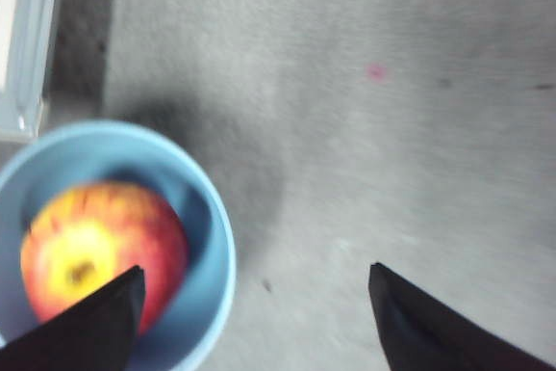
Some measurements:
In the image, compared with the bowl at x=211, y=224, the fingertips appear lower.
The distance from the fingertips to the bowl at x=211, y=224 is 10.7 centimeters.
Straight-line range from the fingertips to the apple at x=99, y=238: 9.1 centimeters.
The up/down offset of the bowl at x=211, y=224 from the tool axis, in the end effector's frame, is 3.5 centimeters down.
